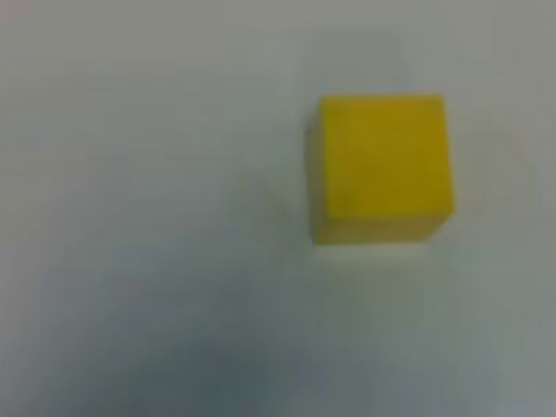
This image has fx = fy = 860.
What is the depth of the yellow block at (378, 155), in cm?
27.3
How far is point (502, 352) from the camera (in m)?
0.28
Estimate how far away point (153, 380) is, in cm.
26.8
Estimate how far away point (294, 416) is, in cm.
27.3
